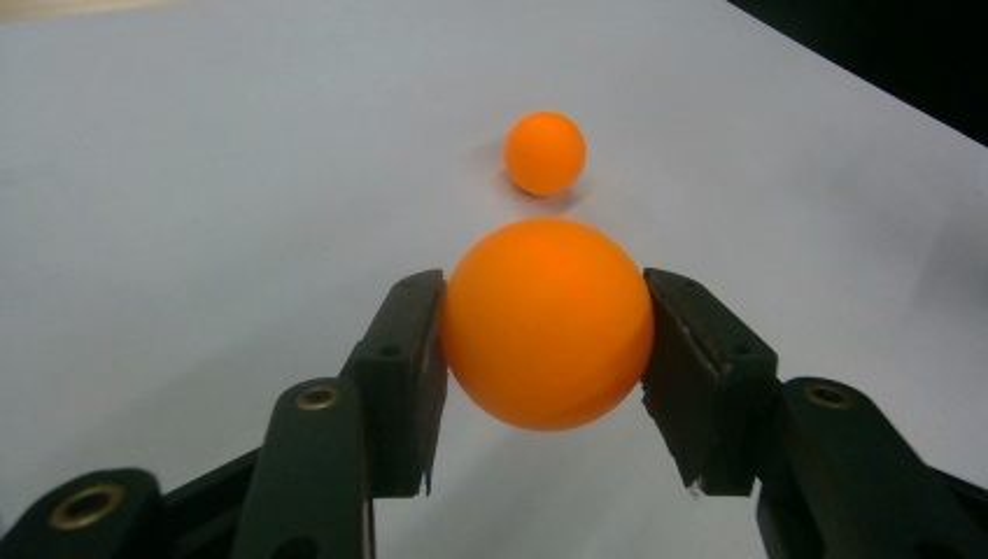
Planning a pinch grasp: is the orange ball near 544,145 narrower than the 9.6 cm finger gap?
Yep.

